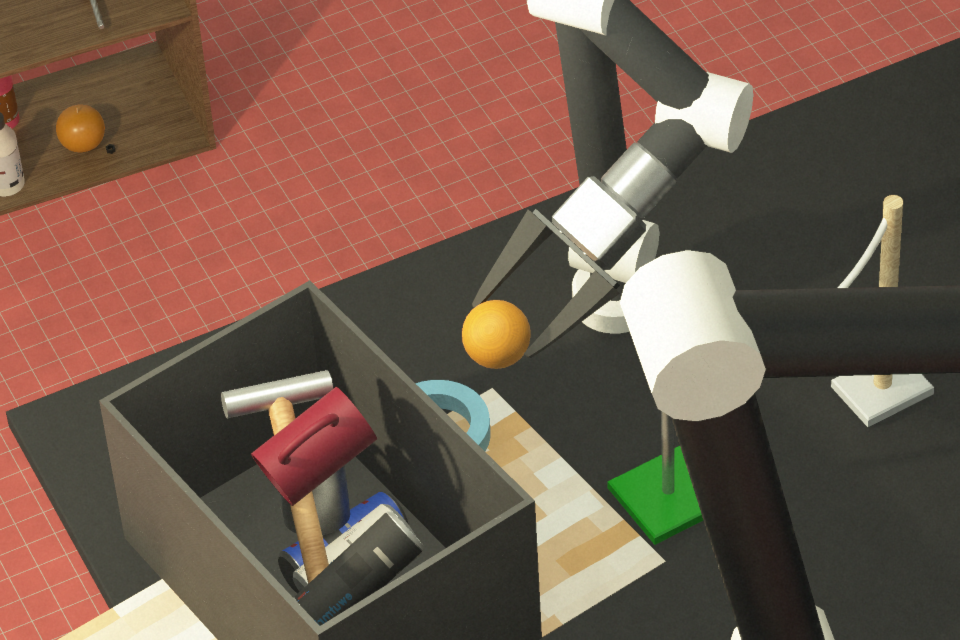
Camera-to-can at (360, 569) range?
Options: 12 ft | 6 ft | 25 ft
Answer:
12 ft
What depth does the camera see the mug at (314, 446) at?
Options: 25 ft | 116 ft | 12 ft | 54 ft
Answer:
12 ft
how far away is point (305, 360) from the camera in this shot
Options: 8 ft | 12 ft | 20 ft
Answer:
12 ft
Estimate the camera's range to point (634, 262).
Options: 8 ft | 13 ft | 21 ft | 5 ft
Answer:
13 ft
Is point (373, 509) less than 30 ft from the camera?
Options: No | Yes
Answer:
Yes
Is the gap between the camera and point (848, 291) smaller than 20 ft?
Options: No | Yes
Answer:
Yes
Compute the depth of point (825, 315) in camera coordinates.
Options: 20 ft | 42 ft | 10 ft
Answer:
10 ft
